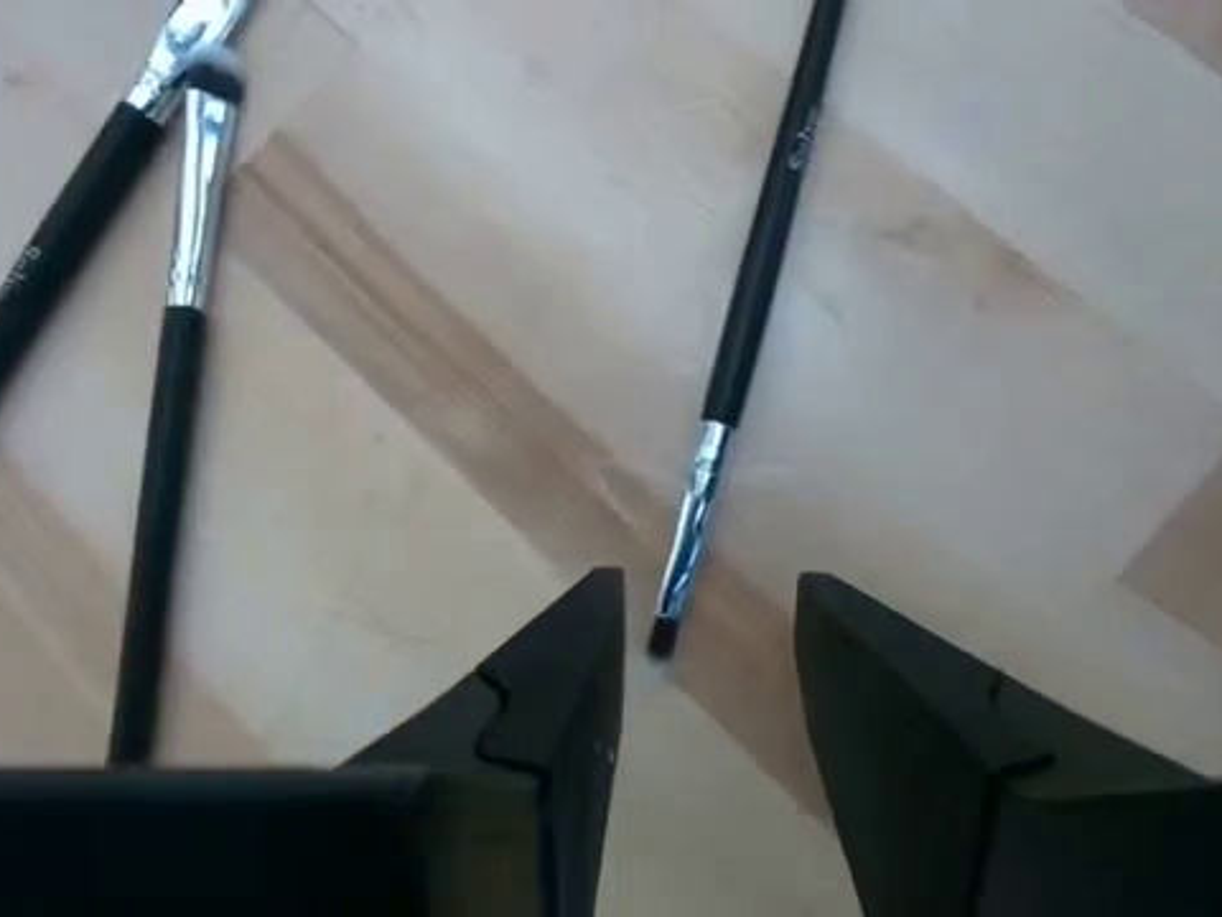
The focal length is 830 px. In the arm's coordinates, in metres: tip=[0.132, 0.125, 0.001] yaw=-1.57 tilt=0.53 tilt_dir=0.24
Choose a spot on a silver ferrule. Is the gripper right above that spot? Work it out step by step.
Silver ferrule: at (716, 434)
Where the gripper would land: (720, 601)
Offset right in the picture: about -0.001 m
Offset up in the picture: about 0.026 m
Picture right, in the arm's axes = (cos(yaw), sin(yaw)) = (cos(-1.57), sin(-1.57)) = (0.001, -1.000)
Picture up, in the arm's axes = (-sin(yaw), cos(yaw)) = (1.000, 0.001)
Move = offset right * picture right + offset up * picture up = -0.001 * (0.001, -1.000) + 0.026 * (1.000, 0.001) = (0.026, 0.001) m
New position = tip + move = (0.132, 0.125) + (0.026, 0.001) = (0.158, 0.126) m
Length of the move = sqrt(0.026^2 + 0.001^2) = 0.026 m
Lined up (within 0.02 m)? 0.026 >= 0.02, so no
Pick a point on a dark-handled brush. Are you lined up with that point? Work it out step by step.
Dark-handled brush: at (795, 138)
Where the gripper would land: (720, 601)
Offset right in the picture: about 0.013 m
Offset up in the picture: about 0.076 m
Picture right, in the arm's axes = (cos(yaw), sin(yaw)) = (cos(-1.57), sin(-1.57)) = (0.001, -1.000)
Picture up, in the arm's axes = (-sin(yaw), cos(yaw)) = (1.000, 0.001)
Move = offset right * picture right + offset up * picture up = 0.013 * (0.001, -1.000) + 0.076 * (1.000, 0.001) = (0.076, -0.013) m
New position = tip + move = (0.132, 0.125) + (0.076, -0.013) = (0.208, 0.112) m
Length of the move = sqrt(0.076^2 + (-0.013)^2) = 0.077 m
Lined up (within 0.02 m)? 0.077 >= 0.02, so no
